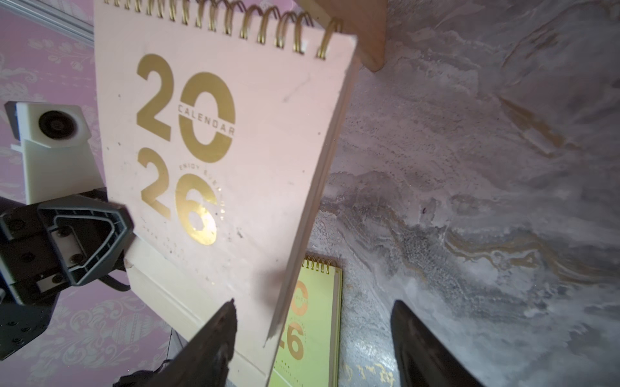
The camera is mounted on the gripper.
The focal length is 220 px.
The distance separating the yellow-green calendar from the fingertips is 19 cm.
